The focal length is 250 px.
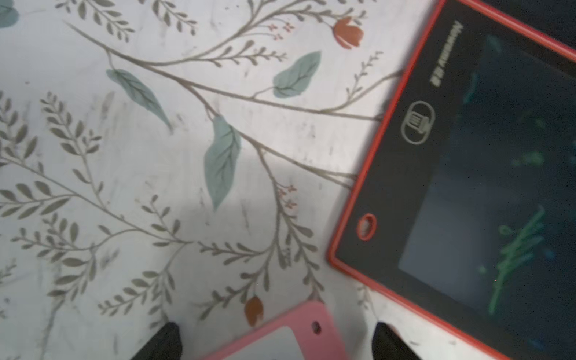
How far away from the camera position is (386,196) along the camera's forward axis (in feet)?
0.358

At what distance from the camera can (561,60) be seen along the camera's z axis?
0.134m

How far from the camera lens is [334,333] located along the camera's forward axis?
97 millimetres

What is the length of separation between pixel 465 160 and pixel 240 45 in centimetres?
11.6

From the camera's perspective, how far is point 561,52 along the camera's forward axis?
135mm

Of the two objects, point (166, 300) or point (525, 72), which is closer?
point (166, 300)

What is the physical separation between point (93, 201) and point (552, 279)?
7.78 inches

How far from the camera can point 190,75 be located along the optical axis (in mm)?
117

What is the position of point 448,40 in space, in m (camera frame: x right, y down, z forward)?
(0.078, -0.064, 0.129)

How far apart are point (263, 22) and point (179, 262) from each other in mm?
113

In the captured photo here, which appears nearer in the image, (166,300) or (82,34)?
(166,300)

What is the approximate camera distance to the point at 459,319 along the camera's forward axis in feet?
0.333

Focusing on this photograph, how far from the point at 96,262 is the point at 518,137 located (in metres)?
0.194

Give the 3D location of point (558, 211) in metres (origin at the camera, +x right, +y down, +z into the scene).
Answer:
(0.120, 0.013, 0.116)

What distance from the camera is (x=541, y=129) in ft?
0.407

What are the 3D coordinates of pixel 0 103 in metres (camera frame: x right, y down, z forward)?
(-0.128, -0.032, 0.105)

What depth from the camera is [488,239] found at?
0.110 m

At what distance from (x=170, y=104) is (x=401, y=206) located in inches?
4.39

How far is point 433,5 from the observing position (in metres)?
0.138

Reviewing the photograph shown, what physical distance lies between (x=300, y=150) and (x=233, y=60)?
0.053 metres

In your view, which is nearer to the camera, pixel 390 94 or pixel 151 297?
pixel 151 297
